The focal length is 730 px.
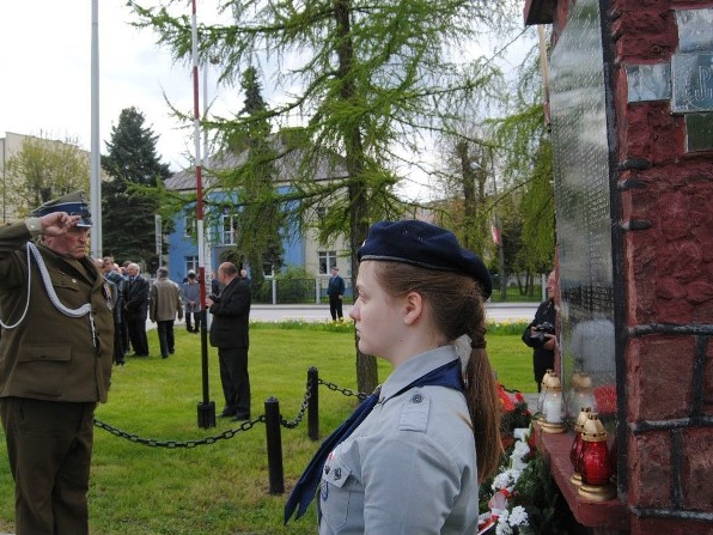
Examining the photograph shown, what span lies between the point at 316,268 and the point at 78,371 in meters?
44.5

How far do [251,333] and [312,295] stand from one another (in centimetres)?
2266

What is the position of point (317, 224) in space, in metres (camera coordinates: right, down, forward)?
(-0.46, -0.51, 8.70)

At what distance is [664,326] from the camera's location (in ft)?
8.28

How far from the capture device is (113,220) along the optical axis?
4573cm

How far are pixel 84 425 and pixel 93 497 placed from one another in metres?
1.86

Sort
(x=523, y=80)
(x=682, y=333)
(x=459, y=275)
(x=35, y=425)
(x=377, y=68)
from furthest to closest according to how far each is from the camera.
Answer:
(x=523, y=80) → (x=377, y=68) → (x=35, y=425) → (x=682, y=333) → (x=459, y=275)

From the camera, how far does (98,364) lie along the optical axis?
4586 mm

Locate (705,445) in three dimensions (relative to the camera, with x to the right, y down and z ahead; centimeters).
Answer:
(119, 61, 251)

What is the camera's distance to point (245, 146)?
8.00 meters

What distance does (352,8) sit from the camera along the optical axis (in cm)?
816

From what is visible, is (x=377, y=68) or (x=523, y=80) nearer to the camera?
(x=377, y=68)

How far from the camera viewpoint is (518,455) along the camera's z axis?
452 cm

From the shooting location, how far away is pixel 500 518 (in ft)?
12.2

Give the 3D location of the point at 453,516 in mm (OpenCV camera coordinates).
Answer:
(206, 526, 1553)

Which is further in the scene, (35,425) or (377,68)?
(377,68)

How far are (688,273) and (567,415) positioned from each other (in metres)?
1.85

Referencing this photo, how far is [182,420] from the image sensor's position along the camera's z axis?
8.92 meters

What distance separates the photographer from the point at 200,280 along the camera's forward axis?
27.9 ft

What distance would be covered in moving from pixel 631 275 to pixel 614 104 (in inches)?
25.3

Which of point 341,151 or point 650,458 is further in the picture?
point 341,151

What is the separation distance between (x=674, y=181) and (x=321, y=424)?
6486 millimetres

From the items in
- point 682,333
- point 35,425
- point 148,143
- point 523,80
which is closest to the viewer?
point 682,333
